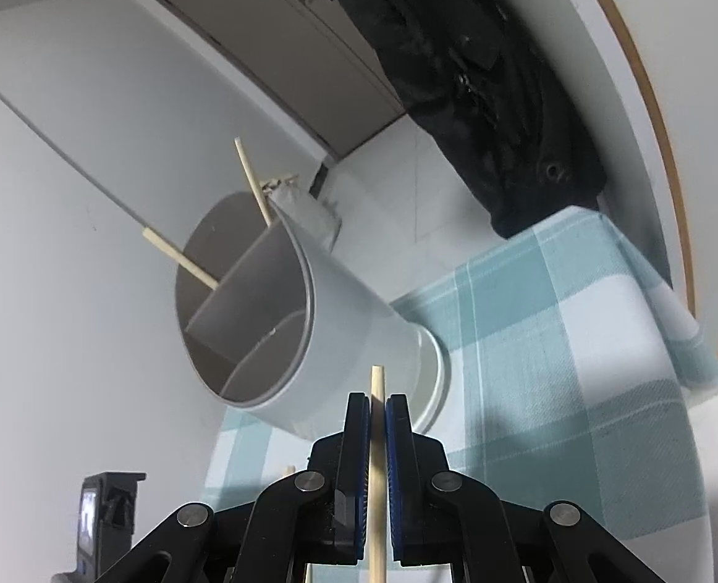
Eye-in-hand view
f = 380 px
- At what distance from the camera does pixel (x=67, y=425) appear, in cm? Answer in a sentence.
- From the viewpoint of this photo, pixel (x=67, y=425) is 80.5 centimeters away.
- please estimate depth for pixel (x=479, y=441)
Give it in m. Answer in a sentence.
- The z-distance from the camera to pixel (x=479, y=441) is 0.196 meters.
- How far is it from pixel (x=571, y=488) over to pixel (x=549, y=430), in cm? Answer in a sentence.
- Pixel (x=571, y=488) and pixel (x=549, y=430) are 3.5 centimeters apart.
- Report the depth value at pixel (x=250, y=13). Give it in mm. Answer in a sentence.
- From the viewpoint of this photo, pixel (x=250, y=13) is 1841 millimeters away.
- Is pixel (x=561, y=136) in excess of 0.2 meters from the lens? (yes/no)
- yes
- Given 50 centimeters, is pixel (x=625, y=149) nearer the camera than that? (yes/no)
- yes
